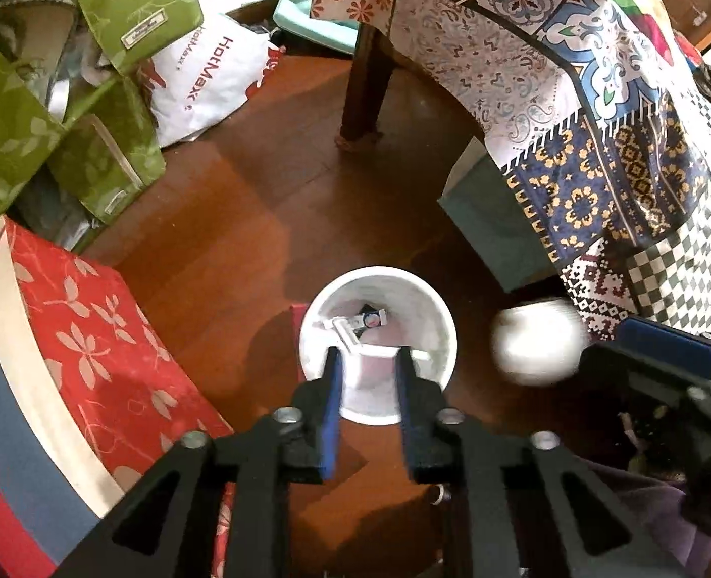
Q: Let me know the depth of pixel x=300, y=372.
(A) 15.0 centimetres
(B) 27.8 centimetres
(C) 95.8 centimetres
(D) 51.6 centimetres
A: D
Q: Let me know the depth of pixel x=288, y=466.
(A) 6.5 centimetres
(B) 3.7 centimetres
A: A
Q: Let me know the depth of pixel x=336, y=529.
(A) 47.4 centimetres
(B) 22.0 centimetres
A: A
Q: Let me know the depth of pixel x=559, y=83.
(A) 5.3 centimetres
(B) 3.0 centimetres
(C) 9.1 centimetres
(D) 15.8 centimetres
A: D
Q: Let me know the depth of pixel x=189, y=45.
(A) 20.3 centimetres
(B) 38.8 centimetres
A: B
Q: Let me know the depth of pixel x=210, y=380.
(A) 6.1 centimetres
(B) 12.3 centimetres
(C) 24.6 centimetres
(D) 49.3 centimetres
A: D
